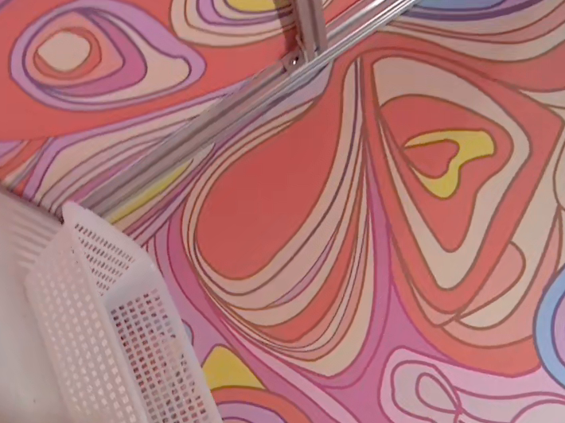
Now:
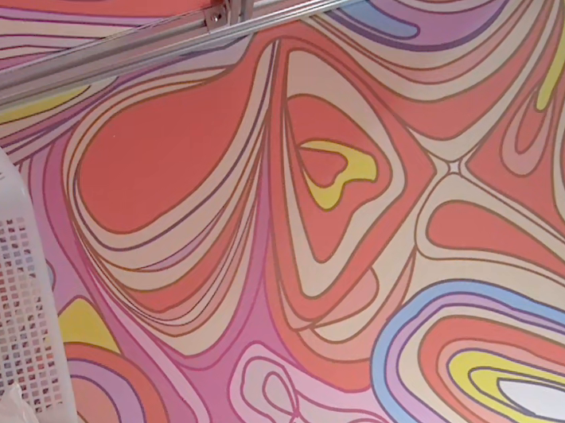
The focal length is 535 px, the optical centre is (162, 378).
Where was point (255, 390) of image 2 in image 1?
[408, 395]
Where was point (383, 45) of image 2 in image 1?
[472, 21]
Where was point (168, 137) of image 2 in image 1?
[271, 180]
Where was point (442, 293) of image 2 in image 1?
out of view
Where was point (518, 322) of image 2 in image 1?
out of view
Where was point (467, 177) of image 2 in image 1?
out of view
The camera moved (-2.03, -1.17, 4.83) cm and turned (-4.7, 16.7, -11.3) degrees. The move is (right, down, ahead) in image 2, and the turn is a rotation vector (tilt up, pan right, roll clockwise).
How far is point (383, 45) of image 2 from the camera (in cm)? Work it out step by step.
Match in image 1: (472, 21)
Lens distortion: small, but non-square pixels can throw off triangulation
Depth by eye ~ 73.5 cm
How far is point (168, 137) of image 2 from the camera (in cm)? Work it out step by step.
Match in image 1: (271, 180)
Lens distortion: small, but non-square pixels can throw off triangulation
Depth by eye ~ 75.8 cm
